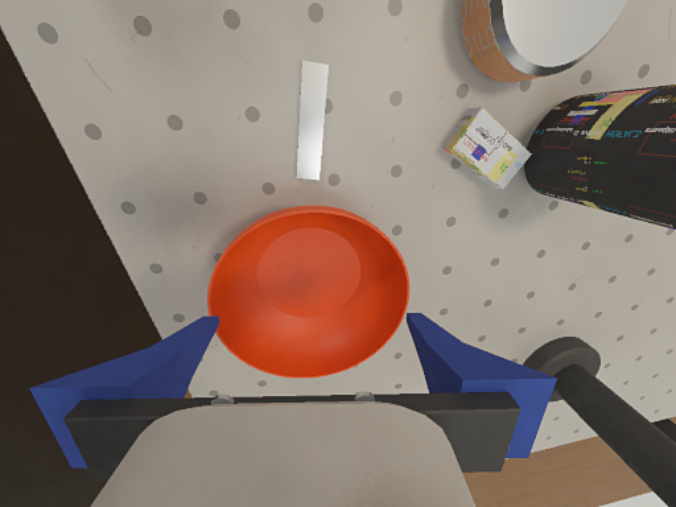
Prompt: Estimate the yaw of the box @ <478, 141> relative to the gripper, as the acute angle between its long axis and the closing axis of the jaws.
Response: 33 deg

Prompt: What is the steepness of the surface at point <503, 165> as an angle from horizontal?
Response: 0 deg

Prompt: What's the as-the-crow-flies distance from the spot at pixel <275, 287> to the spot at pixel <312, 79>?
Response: 15.2 centimeters

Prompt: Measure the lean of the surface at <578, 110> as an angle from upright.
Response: 0 deg

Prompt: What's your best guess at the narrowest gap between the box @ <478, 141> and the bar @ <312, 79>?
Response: 8.9 centimeters

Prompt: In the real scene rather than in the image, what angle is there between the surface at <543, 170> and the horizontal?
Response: 90 deg

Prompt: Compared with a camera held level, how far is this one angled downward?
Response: 63 deg

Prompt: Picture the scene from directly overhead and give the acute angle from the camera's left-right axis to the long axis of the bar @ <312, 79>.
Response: 83 deg

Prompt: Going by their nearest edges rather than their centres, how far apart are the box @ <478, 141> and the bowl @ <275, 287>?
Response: 7.6 centimeters

